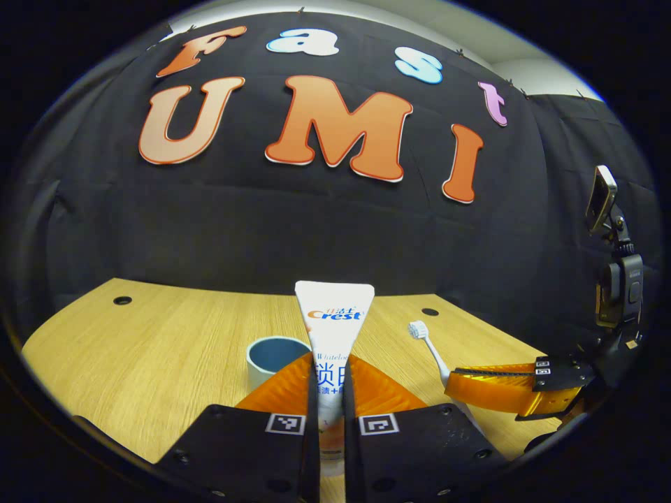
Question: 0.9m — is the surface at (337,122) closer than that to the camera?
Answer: Yes

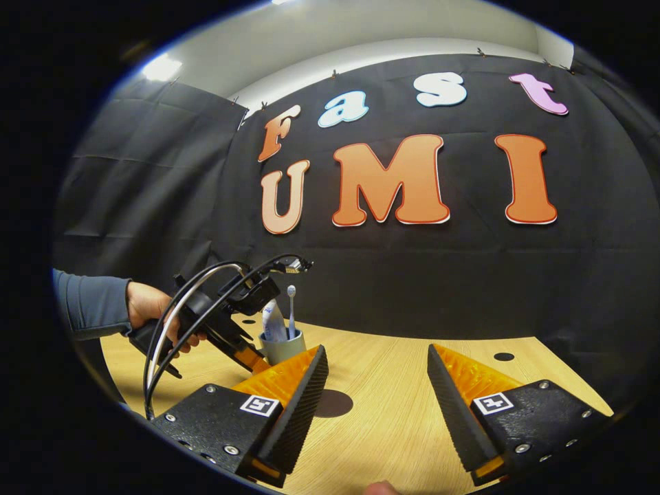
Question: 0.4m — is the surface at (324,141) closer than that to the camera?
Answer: No

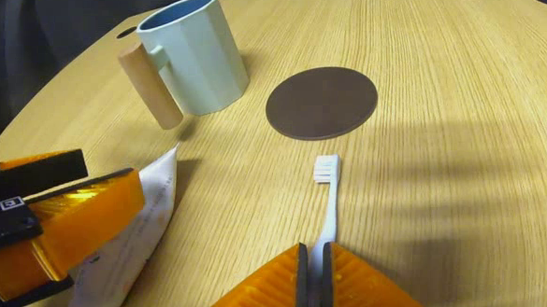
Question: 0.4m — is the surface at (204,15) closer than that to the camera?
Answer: Yes

